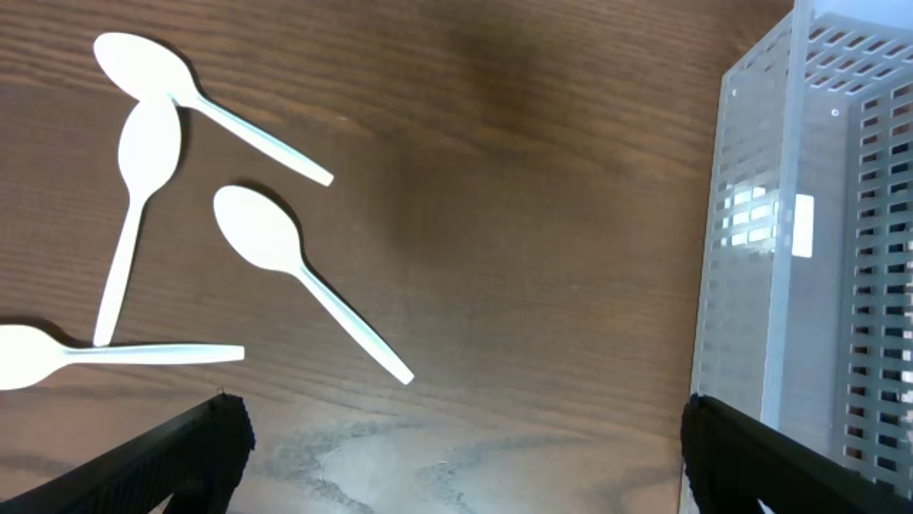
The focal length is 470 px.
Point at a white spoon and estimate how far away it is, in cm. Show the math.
Position in the image: (258, 227)
Endpoints: (218, 190), (408, 380)
Span in the image = sqrt((408 - 218)^2 + (380 - 190)^2) = 269 px
Actual span: about 17.3 cm
Distance from the camera = focal length * actual span / span in the image = 470 * 17.3 / 269 = 30.2 cm
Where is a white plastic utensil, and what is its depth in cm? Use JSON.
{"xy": [36, 356], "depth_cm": 27.9}
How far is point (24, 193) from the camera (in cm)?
29.1
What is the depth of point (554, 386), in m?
0.31
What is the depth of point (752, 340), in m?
0.25
